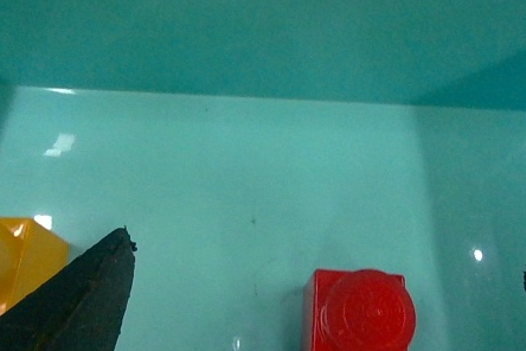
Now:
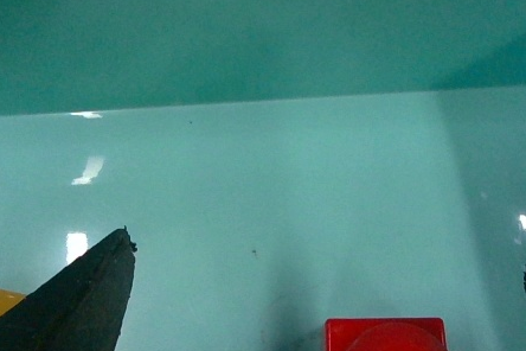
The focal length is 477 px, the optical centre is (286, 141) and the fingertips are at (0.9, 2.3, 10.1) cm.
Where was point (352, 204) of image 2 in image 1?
[337, 190]
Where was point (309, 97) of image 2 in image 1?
[307, 100]
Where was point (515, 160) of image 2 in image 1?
[472, 170]
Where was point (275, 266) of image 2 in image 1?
[269, 234]
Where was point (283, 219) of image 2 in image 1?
[279, 197]
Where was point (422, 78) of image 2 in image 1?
[402, 95]
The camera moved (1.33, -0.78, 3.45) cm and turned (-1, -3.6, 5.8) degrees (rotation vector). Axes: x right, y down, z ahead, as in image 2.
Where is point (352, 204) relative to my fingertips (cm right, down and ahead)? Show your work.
Same point in image 1: (337, 190)
Lens distortion: small
Corrected for the turn = (337, 190) rotated by (1, 3.6, -5.8) degrees = (372, 175)
Parallax in y = 175 - 204 = -29 px
Pixels from centre = 175 - 141 = 34 px
Depth = (focal length · move down - pixels from centre · move ahead) / parallax = (477 · (-0.78) - 34 · 3.45) / (-29) = (-372.06 - 117.3) / (-29) = -489.36 / (-29) = 16.9 cm
Right of the camera = (x - centre x) · depth / focal length = (352 - 286) · 16.9 / 477 = 2.3 cm
Down from the camera = (y - centre y) · depth / focal length = (204 - 141) · 16.9 / 477 = 2.2 cm
From the fingertips = (right, down, depth) - fingertips = (2.3, 2.2, 16.9) - (0.9, 2.3, 10.1) = (1.4, -0.1, 6.8) cm
Would closing now pinch that exact spot? no
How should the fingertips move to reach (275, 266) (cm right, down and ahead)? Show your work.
Same point in image 1: (269, 234)
Lens distortion: small
Corrected for the turn = (269, 234) rotated by (1, 3.6, -5.8) degrees = (308, 225)
Parallax in y = 225 - 266 = -41 px
Pixels from centre = 225 - 141 = 84 px
Depth = (focal length · move down - pixels from centre · move ahead) / parallax = (477 · (-0.78) - 84 · 3.45) / (-41) = (-372.06 - 289.8) / (-41) = -661.86 / (-41) = 16.1 cm
Right of the camera = (x - centre x) · depth / focal length = (275 - 286) · 16.1 / 477 = -0.4 cm
Down from the camera = (y - centre y) · depth / focal length = (266 - 141) · 16.1 / 477 = 4.2 cm
From the fingertips = (right, down, depth) - fingertips = (-0.4, 4.2, 16.1) - (0.9, 2.3, 10.1) = (-1.3, 1.9, 6.0) cm
Would closing now pinch that exact spot? no
